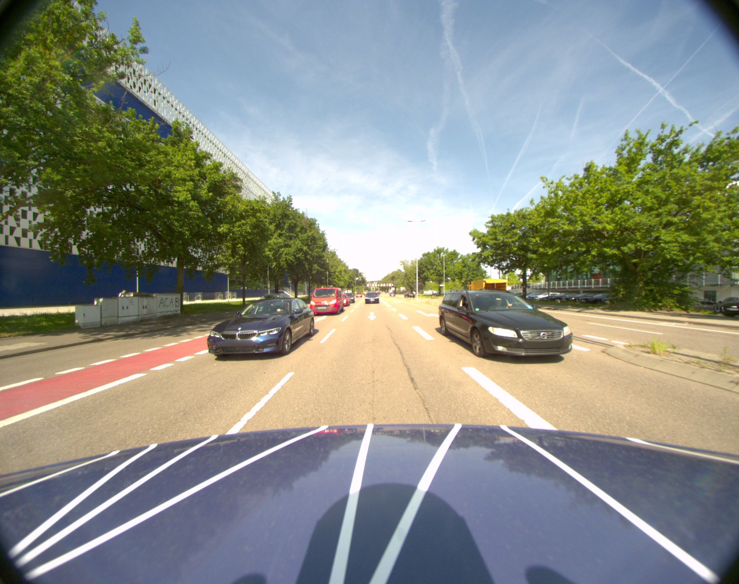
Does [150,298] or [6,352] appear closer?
[6,352]

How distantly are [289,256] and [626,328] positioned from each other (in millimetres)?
32992

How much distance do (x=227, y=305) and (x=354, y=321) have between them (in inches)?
894

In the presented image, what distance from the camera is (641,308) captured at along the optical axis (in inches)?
713

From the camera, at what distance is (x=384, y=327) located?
12049 mm

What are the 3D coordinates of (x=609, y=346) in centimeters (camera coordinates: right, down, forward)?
(649, 141, 705)

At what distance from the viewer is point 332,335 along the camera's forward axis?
33.3 ft

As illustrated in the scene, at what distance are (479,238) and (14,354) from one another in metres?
34.3

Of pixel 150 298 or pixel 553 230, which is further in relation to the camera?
pixel 553 230

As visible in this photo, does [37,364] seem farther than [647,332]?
No

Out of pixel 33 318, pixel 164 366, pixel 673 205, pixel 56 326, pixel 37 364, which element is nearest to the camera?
pixel 164 366

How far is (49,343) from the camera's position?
9471mm

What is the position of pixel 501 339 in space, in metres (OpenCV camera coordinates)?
(2.79, 0.94, 5.55)

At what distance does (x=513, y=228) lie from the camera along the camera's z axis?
3149cm

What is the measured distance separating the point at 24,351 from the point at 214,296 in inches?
1626

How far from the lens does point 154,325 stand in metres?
14.5

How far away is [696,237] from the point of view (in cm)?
1684

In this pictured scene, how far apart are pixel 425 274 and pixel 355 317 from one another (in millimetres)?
52925

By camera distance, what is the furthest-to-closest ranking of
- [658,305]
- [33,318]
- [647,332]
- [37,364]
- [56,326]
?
[658,305], [33,318], [56,326], [647,332], [37,364]

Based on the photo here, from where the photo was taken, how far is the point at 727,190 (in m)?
15.1

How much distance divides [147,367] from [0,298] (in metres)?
26.3

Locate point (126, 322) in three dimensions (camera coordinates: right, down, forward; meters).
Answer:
(-13.37, 1.51, 14.19)

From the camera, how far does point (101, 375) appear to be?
19.2ft
